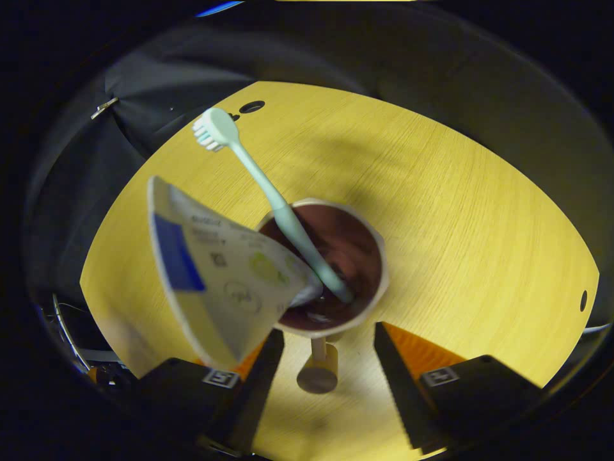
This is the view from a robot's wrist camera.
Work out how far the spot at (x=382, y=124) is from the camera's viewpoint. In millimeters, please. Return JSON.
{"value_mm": 274}

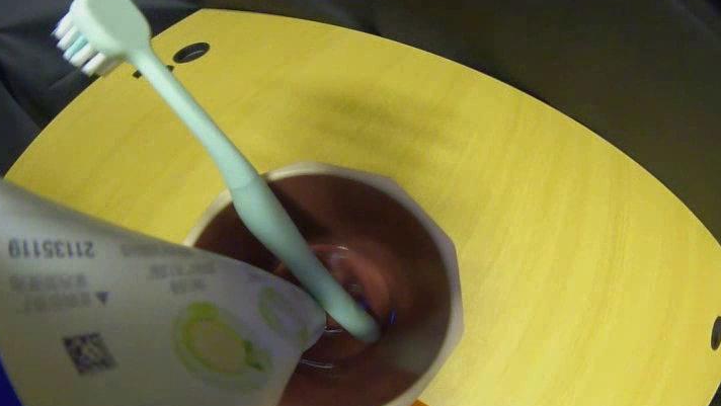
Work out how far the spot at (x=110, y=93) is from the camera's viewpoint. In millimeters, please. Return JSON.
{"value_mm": 346}

